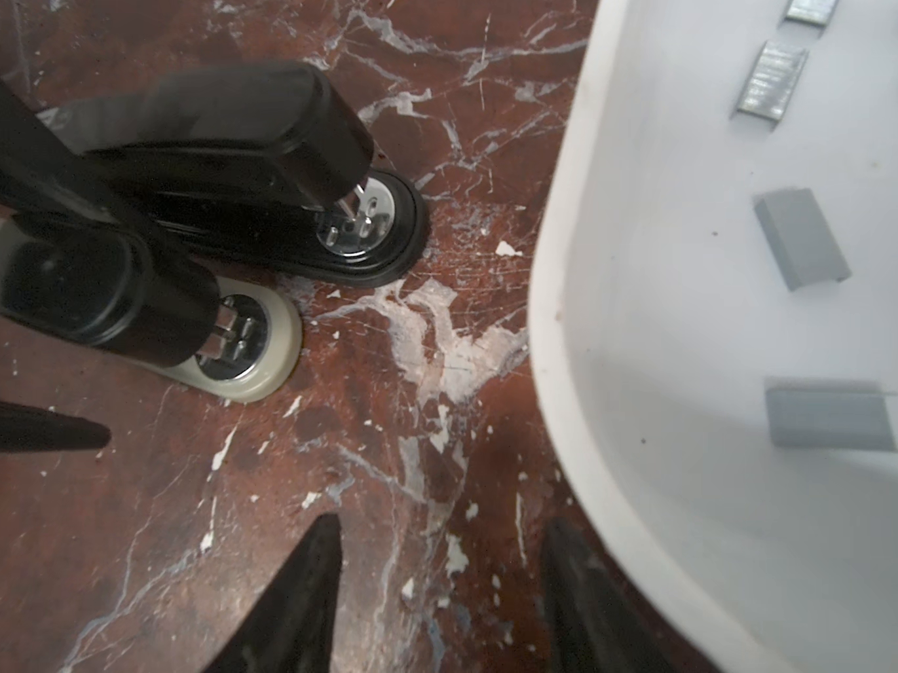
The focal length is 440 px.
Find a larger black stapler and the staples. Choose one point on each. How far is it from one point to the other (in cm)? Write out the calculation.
Larger black stapler: pixel (243, 138), depth ≈ 10.3 cm
Staples: pixel (802, 235), depth ≈ 12.5 cm
Gap across the image ≈ 15.0 cm
Depth gap = 12.5 − 10.3 = 2.2 cm
Distance = √(gap across the image² + depth gap²) = √(15.0² + 2.2²) = 15.2 cm
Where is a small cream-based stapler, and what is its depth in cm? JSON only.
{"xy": [108, 295], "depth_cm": 9.8}
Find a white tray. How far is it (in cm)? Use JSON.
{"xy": [564, 228], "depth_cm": 7.5}
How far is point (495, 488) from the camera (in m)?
0.127
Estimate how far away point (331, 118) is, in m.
0.106
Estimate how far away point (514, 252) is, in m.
0.148
